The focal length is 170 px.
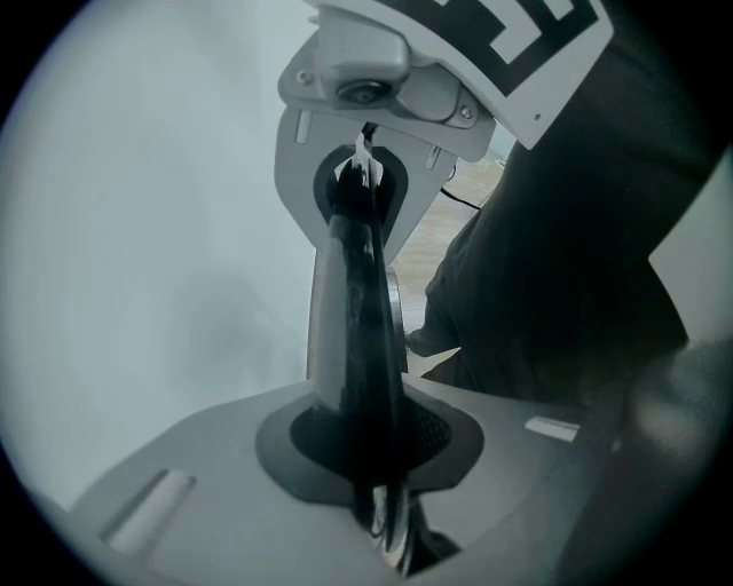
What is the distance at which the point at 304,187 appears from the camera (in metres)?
0.072

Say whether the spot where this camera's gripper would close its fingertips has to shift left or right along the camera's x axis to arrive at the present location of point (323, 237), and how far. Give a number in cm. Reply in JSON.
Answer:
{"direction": "left", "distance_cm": 3.2}

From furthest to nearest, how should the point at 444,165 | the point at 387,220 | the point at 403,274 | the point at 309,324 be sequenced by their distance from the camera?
the point at 403,274, the point at 309,324, the point at 387,220, the point at 444,165

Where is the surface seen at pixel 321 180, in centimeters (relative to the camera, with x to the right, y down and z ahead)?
(-2.1, -5.1, 7.3)

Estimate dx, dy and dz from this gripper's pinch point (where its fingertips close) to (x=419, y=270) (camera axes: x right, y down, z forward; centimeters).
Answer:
(42.0, -19.1, 121.6)

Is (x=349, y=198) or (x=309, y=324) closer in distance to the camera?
(x=349, y=198)

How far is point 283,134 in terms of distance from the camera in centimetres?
5.5

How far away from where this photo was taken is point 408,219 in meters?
0.094

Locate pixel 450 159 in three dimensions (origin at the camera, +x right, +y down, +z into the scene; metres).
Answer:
(0.041, -0.062, 0.067)

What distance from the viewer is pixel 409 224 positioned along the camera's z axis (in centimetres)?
9.7

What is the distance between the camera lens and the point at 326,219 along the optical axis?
0.087 m

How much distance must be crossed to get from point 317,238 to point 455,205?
2.406m

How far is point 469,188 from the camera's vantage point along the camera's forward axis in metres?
2.244

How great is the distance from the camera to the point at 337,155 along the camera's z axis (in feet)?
0.213

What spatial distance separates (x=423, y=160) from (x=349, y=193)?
49 mm

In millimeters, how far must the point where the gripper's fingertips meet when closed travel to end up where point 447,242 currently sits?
1700

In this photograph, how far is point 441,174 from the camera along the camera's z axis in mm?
74

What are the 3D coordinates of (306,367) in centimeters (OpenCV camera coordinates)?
(-30.5, 41.5, 83.0)

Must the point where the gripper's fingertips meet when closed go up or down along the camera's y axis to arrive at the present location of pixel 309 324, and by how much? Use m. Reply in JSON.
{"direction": "down", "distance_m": 0.158}

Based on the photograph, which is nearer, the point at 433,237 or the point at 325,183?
the point at 325,183

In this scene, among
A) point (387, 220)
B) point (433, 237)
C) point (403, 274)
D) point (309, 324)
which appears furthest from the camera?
point (433, 237)

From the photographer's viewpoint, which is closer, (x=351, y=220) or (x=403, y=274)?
(x=351, y=220)

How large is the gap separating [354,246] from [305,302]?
898mm

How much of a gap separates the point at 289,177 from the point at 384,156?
46mm

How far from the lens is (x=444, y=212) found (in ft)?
5.962

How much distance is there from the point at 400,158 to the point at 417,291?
1.217 metres
